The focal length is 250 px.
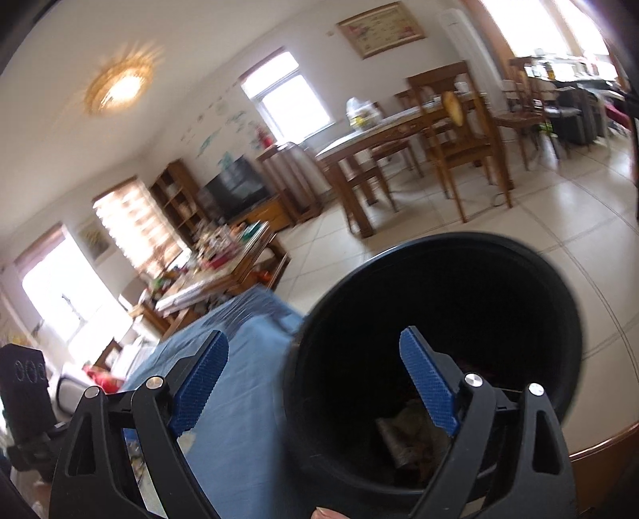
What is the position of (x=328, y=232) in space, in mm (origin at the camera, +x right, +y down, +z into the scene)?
(153, -356, 2491)

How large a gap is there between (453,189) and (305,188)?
6.976ft

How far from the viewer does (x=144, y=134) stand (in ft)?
9.95

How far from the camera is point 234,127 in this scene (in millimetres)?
3129

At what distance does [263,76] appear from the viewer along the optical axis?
262.5 cm

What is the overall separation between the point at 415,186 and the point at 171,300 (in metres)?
2.72

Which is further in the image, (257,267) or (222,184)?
(222,184)

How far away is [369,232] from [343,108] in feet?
6.22

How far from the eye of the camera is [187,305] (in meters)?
2.13

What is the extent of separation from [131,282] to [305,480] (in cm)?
402.2

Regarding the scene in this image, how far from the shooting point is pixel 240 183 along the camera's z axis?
336.8 cm

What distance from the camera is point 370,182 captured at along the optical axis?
2690 mm

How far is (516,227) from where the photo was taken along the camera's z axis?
1.05m

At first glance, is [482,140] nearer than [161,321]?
Yes

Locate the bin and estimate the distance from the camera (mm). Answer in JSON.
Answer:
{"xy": [439, 319], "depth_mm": 268}

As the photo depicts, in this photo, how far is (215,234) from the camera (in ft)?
7.67

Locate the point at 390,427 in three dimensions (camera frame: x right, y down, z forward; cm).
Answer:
(10.7, 22.2, 27.8)

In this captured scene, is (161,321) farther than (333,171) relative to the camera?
Yes
